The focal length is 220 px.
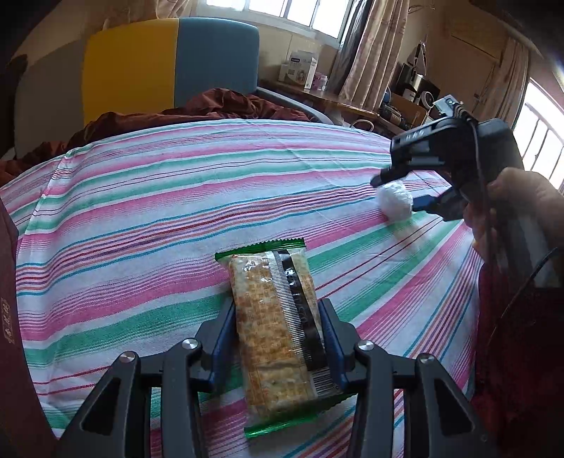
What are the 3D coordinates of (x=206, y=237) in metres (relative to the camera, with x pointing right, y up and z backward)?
(-0.053, 0.005, -0.155)

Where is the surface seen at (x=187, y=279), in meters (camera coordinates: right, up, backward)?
(-0.057, -0.022, -0.128)

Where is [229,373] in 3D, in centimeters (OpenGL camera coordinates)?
(-2.4, -6.5, -9.4)

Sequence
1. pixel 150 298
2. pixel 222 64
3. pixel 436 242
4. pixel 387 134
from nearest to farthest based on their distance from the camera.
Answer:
pixel 150 298, pixel 436 242, pixel 222 64, pixel 387 134

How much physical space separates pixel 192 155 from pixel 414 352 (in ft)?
0.99

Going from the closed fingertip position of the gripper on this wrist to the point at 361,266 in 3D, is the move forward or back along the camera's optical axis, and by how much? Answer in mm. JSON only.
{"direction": "forward", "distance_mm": 39}

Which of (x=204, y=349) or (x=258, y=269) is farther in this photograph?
(x=258, y=269)

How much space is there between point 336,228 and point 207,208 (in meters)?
0.12

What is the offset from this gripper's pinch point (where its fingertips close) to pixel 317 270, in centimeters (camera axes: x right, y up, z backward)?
(3.0, 1.6, -2.7)

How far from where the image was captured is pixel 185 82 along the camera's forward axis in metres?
0.60

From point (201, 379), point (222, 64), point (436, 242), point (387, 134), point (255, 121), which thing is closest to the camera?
point (201, 379)

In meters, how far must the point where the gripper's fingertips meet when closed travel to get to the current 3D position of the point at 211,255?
0.06

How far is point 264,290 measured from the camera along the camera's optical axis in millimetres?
109

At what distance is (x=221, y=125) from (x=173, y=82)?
559mm

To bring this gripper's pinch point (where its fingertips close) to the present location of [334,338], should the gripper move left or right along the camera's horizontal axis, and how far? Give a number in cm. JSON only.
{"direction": "right", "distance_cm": 2.4}

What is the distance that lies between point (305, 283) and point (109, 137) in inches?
15.00

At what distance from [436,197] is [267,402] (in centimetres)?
27.1

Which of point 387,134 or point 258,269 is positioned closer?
point 258,269

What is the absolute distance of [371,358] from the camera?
2.60 inches

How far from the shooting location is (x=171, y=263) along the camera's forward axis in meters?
0.13

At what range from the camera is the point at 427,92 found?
142.0 centimetres

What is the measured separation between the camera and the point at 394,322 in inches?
5.36

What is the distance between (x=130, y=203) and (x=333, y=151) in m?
0.33

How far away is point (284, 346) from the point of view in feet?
0.30

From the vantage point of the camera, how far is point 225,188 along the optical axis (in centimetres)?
20.4

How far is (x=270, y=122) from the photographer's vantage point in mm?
388

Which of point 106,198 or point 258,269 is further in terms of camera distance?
point 106,198
